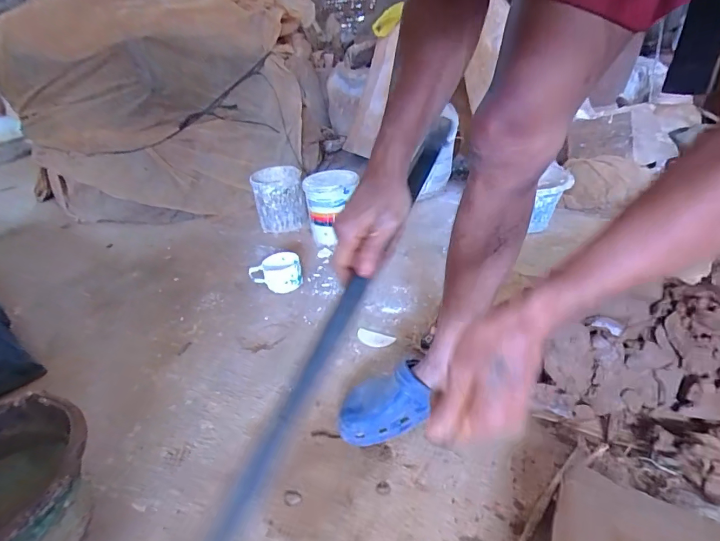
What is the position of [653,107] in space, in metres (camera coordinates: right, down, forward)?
(1.197, -0.663, 1.679)

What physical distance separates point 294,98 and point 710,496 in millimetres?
1651

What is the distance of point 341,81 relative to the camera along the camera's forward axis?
203.7cm

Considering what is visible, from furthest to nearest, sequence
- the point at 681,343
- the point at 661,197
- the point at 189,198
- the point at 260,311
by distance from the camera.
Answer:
the point at 189,198 > the point at 260,311 > the point at 681,343 > the point at 661,197

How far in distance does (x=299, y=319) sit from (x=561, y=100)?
71.6cm

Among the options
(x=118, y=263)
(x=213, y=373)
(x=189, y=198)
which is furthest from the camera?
(x=189, y=198)

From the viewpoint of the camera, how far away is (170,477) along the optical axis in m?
0.659

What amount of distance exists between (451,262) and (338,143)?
61.61 inches

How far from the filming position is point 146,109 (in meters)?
1.232

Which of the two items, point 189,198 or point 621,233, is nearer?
point 621,233

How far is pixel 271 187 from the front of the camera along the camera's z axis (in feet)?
4.281

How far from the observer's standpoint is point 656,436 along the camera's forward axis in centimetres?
60.5

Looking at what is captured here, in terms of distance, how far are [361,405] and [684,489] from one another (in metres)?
0.478

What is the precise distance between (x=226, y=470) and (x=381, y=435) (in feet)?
0.856

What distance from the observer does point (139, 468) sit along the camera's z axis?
68.3 centimetres

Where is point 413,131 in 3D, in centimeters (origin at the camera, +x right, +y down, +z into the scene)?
(5.8, -15.1, 44.6)

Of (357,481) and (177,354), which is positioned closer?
(357,481)

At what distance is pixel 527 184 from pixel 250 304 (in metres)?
0.742

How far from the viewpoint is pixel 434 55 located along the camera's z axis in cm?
43.3

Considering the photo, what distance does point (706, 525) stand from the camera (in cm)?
49.0

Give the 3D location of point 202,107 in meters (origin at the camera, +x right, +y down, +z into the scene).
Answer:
(-0.532, -0.549, 1.389)

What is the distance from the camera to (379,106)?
70.39 inches

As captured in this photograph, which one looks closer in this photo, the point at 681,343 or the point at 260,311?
the point at 681,343
